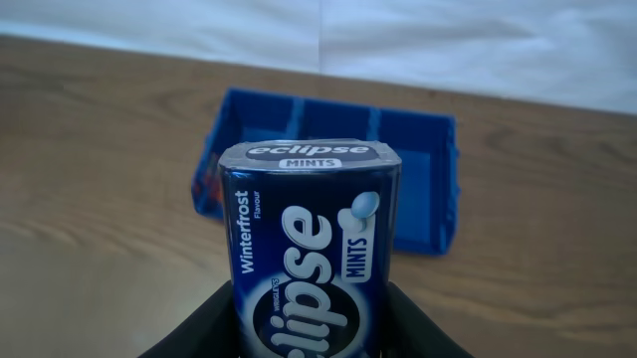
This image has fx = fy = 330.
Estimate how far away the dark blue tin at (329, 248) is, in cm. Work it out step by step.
Real size ≈ 3.6 cm
Edges: (229, 248), (390, 248)
Apparent size = 390 − 229 = 161 px
Distance from the camera = focal length × real size ÷ apparent size = 330 × 3.6 ÷ 161 = 7.4 cm
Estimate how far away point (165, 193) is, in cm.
45.6
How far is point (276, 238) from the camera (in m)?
0.069
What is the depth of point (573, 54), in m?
0.423
